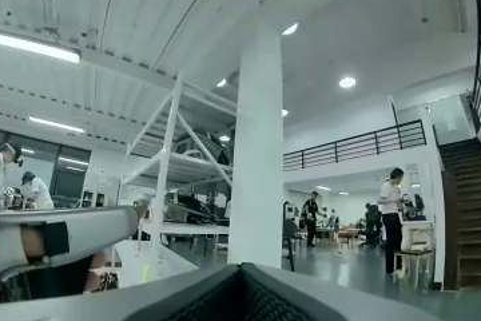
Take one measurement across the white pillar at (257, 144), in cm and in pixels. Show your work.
Physical size ≈ 31.8 cm
Edge pixels: (234, 144), (282, 146)
Apparent size = √((282 − 234)² + (146 − 144)²) = 48 px
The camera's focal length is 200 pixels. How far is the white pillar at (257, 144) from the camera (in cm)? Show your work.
Distance = focal length × physical size ÷ apparent size = 200 × 31.8 ÷ 48 = 132.5 cm
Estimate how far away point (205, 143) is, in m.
1.366
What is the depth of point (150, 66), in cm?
239.7
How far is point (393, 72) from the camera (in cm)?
483.5
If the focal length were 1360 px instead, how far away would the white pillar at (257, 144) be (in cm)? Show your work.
Distance = focal length × physical size ÷ apparent size = 1360 × 31.8 ÷ 48 = 901.0 cm
